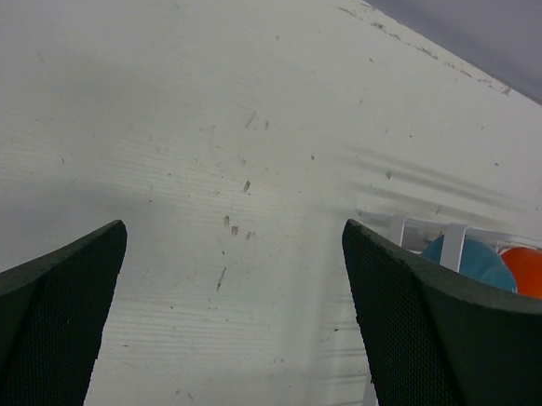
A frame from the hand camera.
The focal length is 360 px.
How much more forward travel do the fingers need to be level with the orange bowl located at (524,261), in m? -> 0.107 meters
What lateral correction lines the TCP up with the orange bowl, in m? -> Right: 0.295 meters
